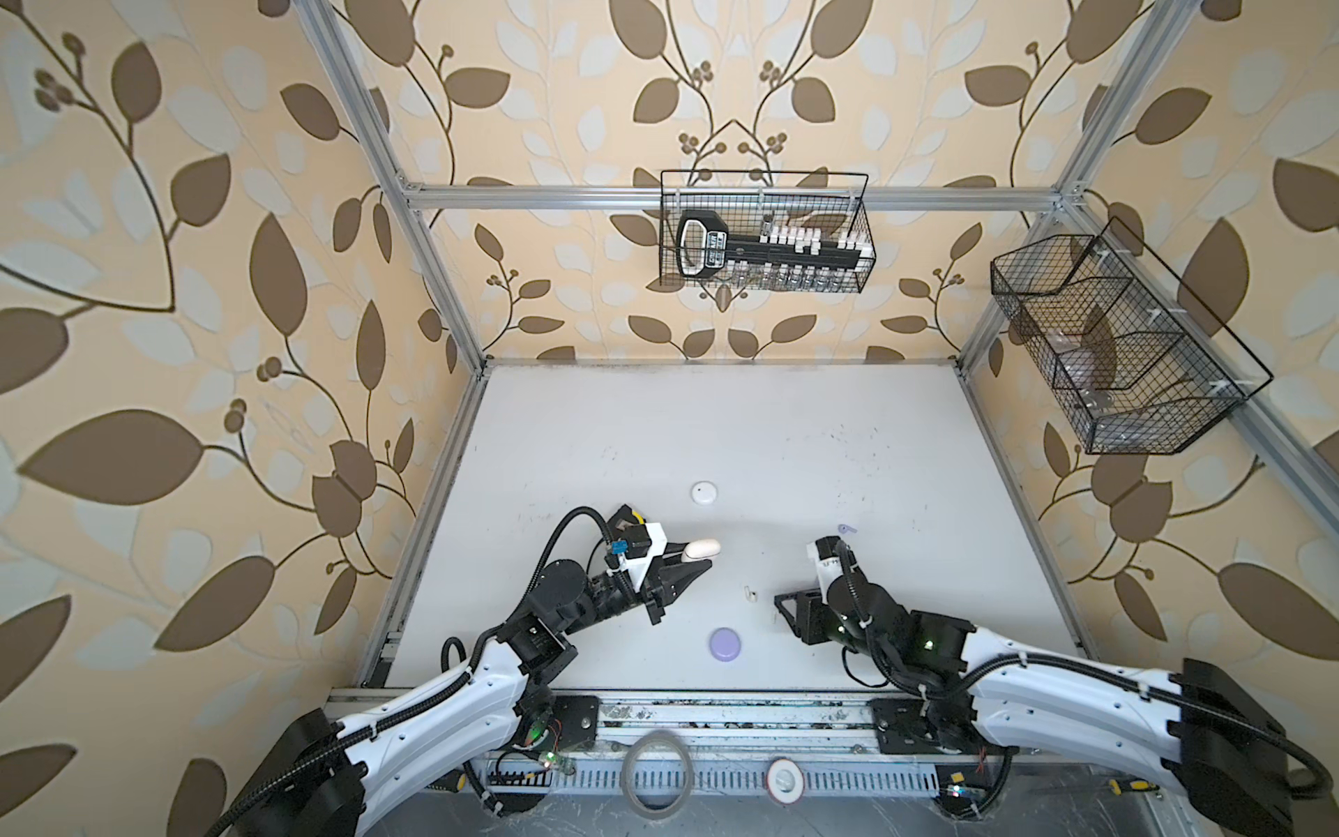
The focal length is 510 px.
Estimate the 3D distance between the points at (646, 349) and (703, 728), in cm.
79.4
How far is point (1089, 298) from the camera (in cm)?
84.6
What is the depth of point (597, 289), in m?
1.101
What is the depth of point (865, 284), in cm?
89.0
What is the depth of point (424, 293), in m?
1.063
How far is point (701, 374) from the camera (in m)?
1.216
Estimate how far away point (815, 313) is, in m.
1.162
